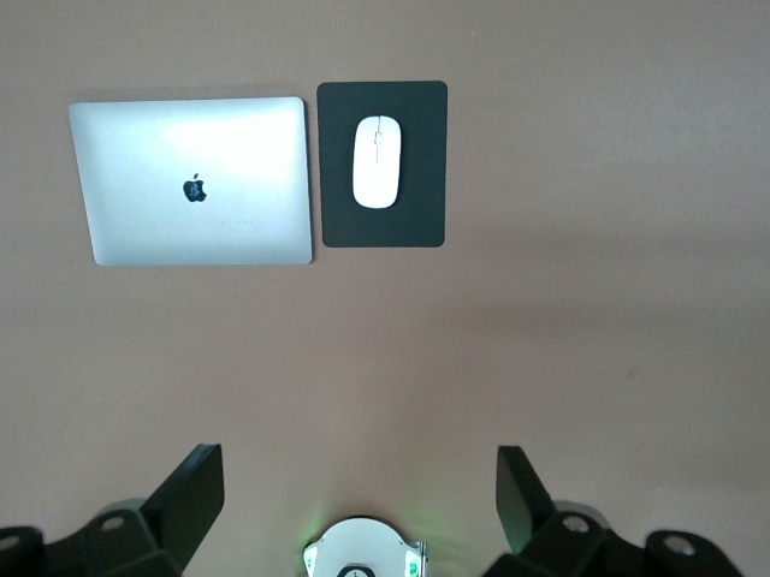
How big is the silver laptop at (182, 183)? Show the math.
Real size ≈ 30.5 cm
Endpoints: (82, 186), (307, 180)
Apparent size = √((307 − 82)² + (186 − 180)²) = 225 px
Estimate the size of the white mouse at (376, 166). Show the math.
Real size ≈ 11.3 cm
Endpoints: (374, 208), (379, 116)
Apparent size = √((379 − 374)² + (208 − 116)²) = 92 px
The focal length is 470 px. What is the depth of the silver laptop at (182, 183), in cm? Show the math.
Distance = focal length × real size ÷ apparent size = 470 × 30.5 ÷ 225 = 63.7 cm
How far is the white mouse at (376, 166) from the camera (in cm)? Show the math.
Distance = focal length × real size ÷ apparent size = 470 × 11.3 ÷ 92 = 57.7 cm
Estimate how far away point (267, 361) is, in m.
0.676
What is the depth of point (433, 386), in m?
0.680
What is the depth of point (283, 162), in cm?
59.8
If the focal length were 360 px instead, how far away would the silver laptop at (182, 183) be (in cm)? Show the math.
Distance = focal length × real size ÷ apparent size = 360 × 30.5 ÷ 225 = 48.8 cm
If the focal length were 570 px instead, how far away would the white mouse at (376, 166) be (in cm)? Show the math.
Distance = focal length × real size ÷ apparent size = 570 × 11.3 ÷ 92 = 70.0 cm
